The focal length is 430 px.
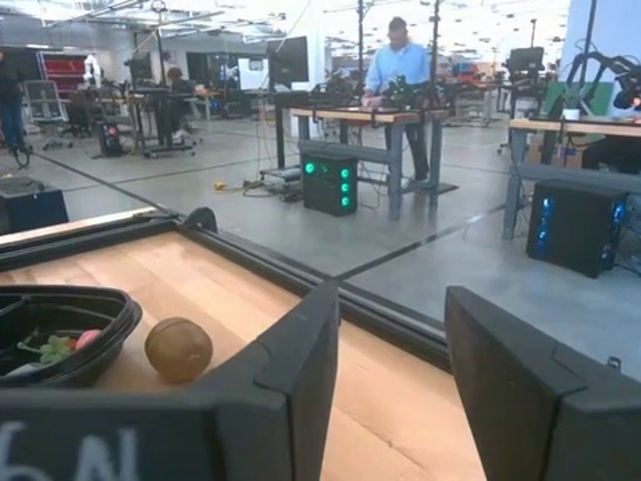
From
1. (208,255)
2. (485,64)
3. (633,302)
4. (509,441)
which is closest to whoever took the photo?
(509,441)

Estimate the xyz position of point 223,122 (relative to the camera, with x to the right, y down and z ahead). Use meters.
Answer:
(-1.207, -1.492, 5.523)

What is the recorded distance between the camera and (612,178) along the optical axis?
7.652 ft

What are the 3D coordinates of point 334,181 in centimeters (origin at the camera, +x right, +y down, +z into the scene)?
(12.0, -47.8, 347.3)

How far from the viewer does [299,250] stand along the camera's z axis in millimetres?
2834

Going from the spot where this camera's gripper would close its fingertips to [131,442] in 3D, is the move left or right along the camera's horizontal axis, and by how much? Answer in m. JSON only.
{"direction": "left", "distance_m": 0.034}

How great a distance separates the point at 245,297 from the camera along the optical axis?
0.56m

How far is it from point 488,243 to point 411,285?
899 mm

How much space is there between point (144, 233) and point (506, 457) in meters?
0.80

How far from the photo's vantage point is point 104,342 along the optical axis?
38.5cm

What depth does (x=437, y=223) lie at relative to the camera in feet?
10.92

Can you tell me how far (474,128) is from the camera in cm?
511.7

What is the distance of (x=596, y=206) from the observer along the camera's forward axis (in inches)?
90.76

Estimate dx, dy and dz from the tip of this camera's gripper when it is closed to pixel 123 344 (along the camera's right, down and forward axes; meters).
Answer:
(-0.202, 0.079, 0.308)

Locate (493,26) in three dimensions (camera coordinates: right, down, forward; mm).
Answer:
(1894, -2345, 4550)

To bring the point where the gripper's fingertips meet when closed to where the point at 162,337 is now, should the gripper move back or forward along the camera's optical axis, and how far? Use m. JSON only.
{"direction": "forward", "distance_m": 0.285}

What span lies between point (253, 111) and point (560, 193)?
397.5 centimetres

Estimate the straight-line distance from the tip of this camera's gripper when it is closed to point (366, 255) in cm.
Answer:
265.7

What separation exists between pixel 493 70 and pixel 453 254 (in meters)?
2.99

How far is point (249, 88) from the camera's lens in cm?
531.4

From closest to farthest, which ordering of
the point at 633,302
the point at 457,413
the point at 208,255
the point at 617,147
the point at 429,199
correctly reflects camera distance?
the point at 457,413 → the point at 208,255 → the point at 633,302 → the point at 617,147 → the point at 429,199

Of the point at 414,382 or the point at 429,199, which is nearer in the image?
the point at 414,382

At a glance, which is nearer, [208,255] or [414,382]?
[414,382]

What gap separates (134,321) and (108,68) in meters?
5.53

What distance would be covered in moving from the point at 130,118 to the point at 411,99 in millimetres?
3615

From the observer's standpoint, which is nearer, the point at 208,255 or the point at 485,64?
the point at 208,255

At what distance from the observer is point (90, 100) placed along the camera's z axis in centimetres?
507.5
